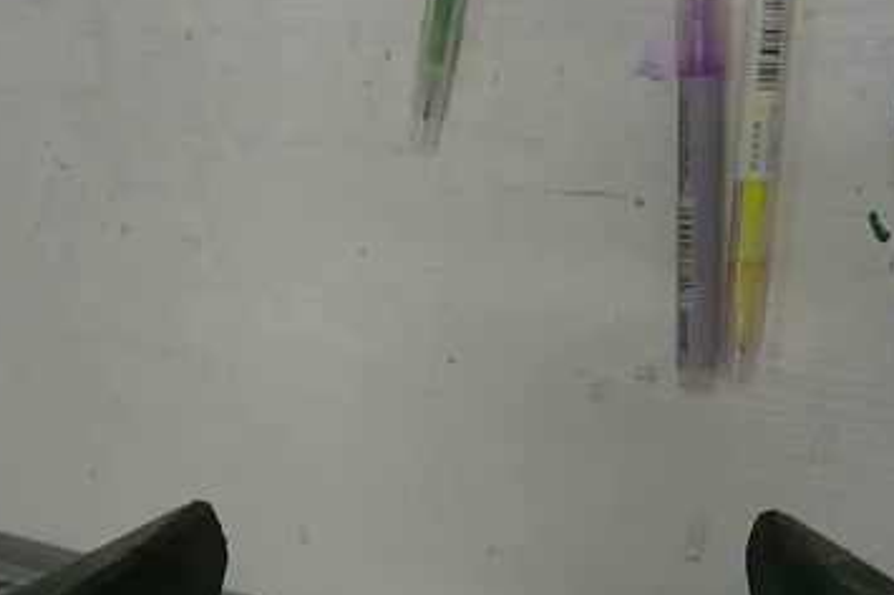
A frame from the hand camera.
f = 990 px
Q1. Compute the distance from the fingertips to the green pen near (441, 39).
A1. About 17.5 centimetres.

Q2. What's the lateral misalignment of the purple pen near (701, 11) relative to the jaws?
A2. 4.9 centimetres to the right.

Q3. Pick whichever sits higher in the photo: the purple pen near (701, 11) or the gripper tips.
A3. The purple pen near (701, 11).

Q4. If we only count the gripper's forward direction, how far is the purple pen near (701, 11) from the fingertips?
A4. About 15.1 centimetres.

